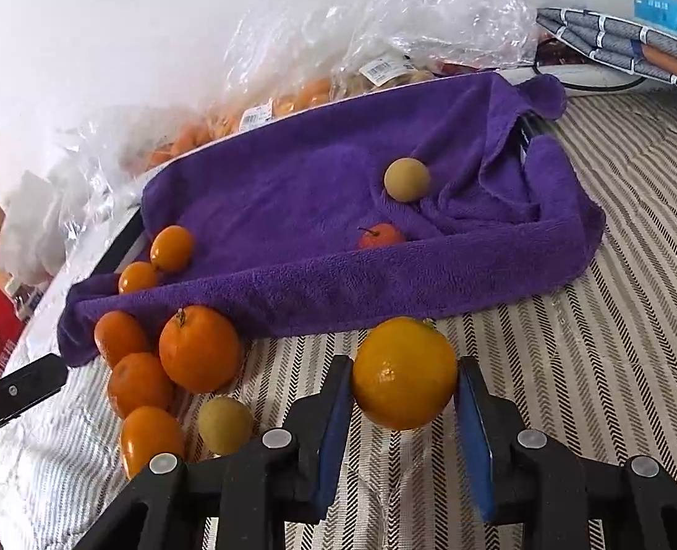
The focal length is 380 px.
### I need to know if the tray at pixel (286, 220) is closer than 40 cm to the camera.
yes

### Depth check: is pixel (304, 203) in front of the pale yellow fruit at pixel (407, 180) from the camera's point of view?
no

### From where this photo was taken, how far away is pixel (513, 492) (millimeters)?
62 mm

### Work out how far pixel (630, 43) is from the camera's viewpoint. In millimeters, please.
191 mm

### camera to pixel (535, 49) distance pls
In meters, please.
0.241 m

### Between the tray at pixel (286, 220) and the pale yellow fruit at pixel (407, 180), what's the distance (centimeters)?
9.1 cm

